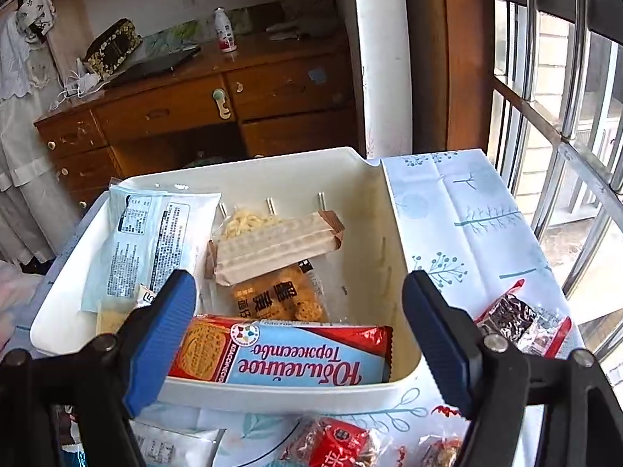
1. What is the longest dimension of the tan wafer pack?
About 12.2 centimeters.
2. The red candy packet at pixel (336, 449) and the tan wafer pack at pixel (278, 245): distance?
Somewhere around 17.7 centimeters.
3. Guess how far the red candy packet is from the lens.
It's roughly 16.1 centimeters from the lens.
